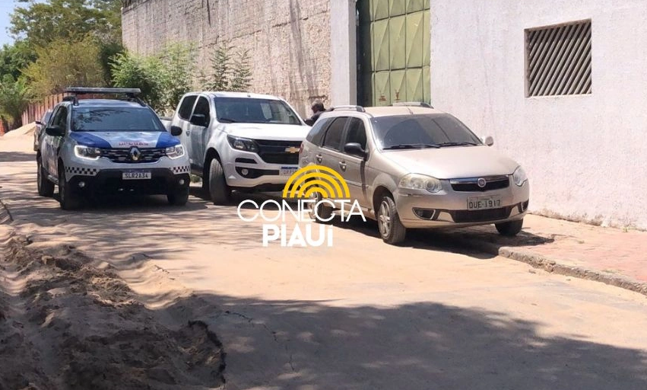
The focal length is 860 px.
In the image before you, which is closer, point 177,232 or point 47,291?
point 47,291

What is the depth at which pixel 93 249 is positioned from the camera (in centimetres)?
1033

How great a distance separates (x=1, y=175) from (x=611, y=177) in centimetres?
1536

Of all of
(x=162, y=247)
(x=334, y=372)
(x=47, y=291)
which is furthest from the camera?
(x=162, y=247)

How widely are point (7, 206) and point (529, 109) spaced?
8915mm

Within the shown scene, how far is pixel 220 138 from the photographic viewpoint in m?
14.8

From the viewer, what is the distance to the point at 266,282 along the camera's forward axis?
8525 millimetres

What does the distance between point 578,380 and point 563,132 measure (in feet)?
26.0

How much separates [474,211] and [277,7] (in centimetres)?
1317

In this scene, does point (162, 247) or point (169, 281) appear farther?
point (162, 247)

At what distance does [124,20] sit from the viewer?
37.4m

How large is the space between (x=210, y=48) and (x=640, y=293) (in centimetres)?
2052

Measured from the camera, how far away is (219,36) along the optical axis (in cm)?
2626

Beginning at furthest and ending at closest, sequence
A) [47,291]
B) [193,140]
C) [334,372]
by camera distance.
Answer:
[193,140] → [47,291] → [334,372]

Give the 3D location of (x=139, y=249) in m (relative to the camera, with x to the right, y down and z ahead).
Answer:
(-2.21, 0.65, 10.32)

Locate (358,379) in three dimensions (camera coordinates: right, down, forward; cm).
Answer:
(22, 117, 550)

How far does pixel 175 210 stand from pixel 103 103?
2.48m

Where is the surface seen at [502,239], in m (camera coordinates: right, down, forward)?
(2.27, 0.57, 11.05)

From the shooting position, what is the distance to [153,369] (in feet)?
18.6

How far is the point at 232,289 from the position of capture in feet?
26.7

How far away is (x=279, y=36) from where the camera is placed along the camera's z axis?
2222cm

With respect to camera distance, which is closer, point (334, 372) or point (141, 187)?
point (334, 372)

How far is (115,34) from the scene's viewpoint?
173 ft
